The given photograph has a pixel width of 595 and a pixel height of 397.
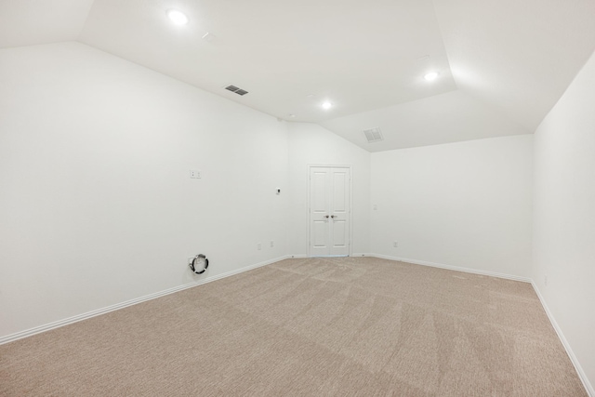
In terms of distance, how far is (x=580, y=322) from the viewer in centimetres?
192

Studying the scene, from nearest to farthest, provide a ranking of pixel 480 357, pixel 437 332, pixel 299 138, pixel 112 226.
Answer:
pixel 480 357
pixel 437 332
pixel 112 226
pixel 299 138

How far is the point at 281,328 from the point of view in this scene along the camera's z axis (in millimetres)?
2523

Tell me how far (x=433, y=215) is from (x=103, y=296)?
5544mm

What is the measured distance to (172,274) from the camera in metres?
3.50

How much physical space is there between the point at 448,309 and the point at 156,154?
4.27m

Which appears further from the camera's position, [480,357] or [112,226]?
[112,226]

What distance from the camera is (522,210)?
4.05 meters

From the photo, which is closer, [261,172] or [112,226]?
[112,226]

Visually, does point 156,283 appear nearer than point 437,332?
No

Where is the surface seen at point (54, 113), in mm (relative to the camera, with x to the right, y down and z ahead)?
(-2515, -875, 2516)

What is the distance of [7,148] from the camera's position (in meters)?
2.26

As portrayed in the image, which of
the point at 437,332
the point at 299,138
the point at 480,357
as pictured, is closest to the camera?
the point at 480,357

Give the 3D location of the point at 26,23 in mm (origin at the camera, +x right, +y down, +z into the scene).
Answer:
(-2303, -1485, 2066)

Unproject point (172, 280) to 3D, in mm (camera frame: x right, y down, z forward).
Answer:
(-1798, 1176, 3496)

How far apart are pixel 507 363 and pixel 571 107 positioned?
234 centimetres

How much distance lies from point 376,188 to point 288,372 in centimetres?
462

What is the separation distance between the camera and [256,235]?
15.7 feet

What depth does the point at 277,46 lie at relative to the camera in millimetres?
2666

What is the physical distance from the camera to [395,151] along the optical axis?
5.49m

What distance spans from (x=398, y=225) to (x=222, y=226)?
3.77 metres

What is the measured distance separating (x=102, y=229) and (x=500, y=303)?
5.04m

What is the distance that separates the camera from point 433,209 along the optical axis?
196 inches
